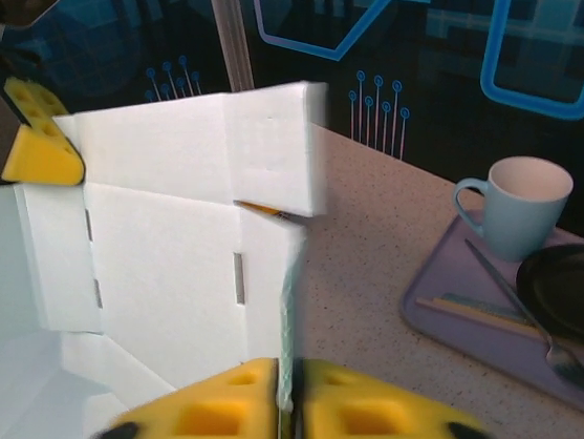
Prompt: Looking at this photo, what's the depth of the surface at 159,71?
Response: ~32.3 inches

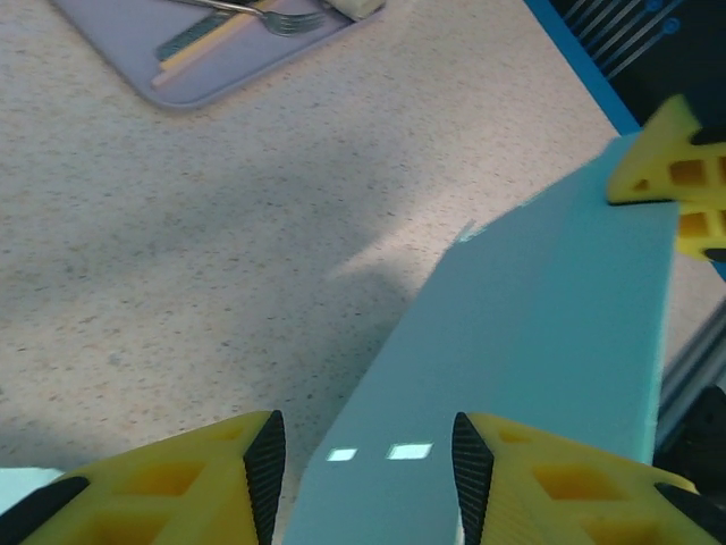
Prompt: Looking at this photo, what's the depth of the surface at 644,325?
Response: ~4.5 inches

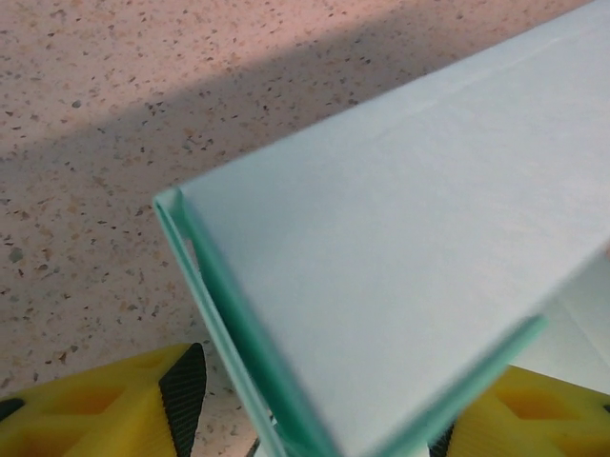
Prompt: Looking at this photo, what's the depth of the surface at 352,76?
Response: ~7.4 inches

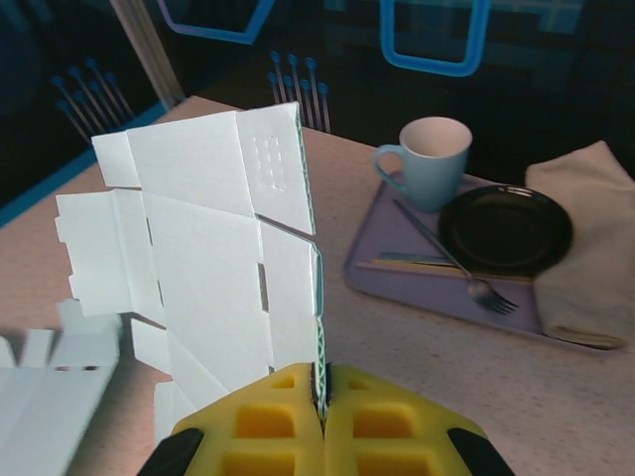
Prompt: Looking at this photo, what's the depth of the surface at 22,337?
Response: ~19.7 inches

